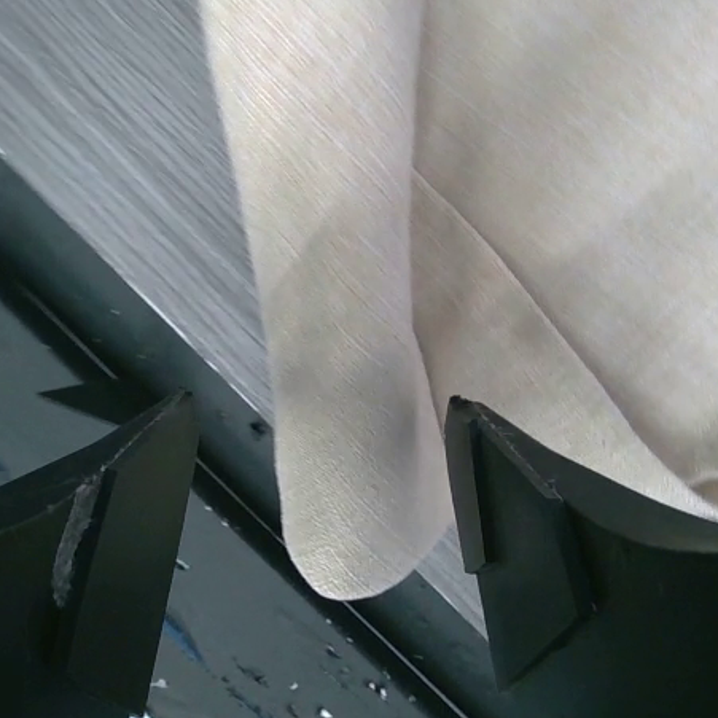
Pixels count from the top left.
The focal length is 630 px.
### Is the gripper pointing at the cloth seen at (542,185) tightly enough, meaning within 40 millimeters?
no

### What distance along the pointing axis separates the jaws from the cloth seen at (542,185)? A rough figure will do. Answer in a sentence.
In the gripper's forward direction, the gap from the tips to the cloth seen at (542,185) measures 2 inches.

